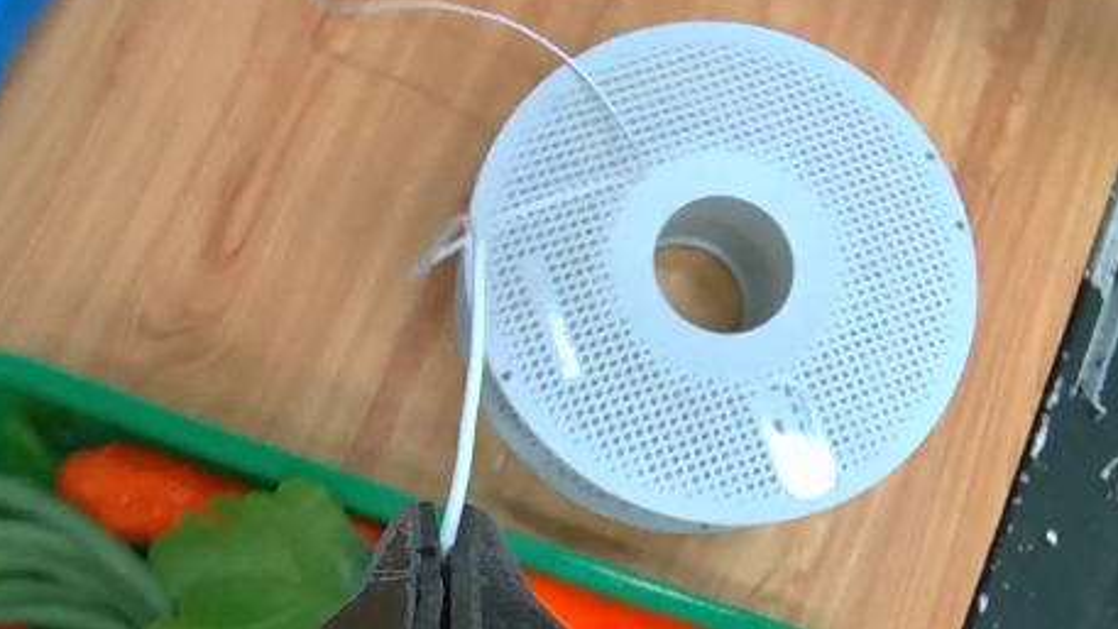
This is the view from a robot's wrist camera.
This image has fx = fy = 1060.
1. For the pale-grey perforated round plastic spool seen at 700,431, is its width over 99 mm? (yes/no)
yes
2. If I'm looking through this camera, how far away is the pale-grey perforated round plastic spool seen at 700,431 in millimetres? Roughly is fine. Answer in a sentence.
The z-distance from the camera to the pale-grey perforated round plastic spool seen at 700,431 is 393 mm.
3. Give me the range from the camera to the green tray seen at 8,395. (Unit: millimetres) Roughly is fine. Answer in a sentence.
In camera coordinates, the green tray seen at 8,395 has a depth of 396 mm.
